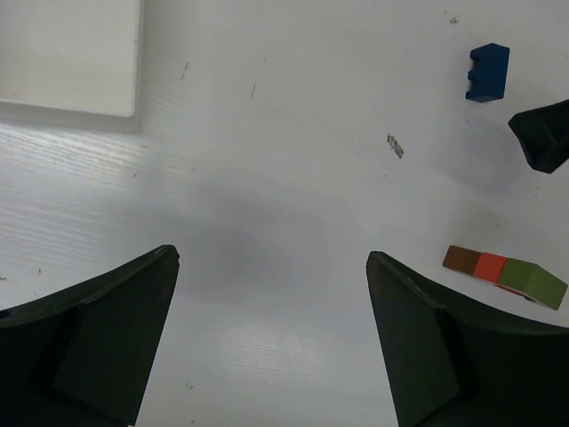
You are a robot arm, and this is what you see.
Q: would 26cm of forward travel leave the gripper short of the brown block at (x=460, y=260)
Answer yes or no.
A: no
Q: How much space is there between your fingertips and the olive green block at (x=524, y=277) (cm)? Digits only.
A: 30.8
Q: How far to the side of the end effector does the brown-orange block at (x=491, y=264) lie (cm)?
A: right: 22.7
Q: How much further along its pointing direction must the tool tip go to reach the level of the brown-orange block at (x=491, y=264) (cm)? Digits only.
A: 11.6
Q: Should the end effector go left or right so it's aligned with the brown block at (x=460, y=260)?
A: right
